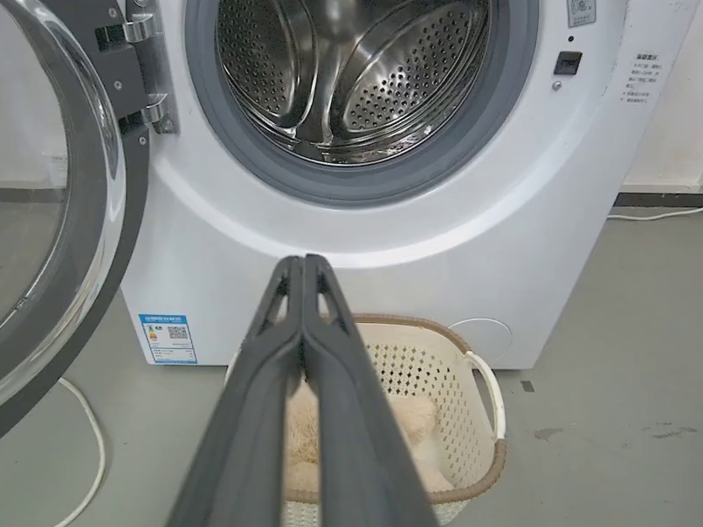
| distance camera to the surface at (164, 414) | 24.6 in |
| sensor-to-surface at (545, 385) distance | 28.3 in |
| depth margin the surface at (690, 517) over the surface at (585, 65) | 5.6 in |
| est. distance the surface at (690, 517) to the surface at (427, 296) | 17.0 in |
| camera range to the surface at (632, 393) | 28.1 in |
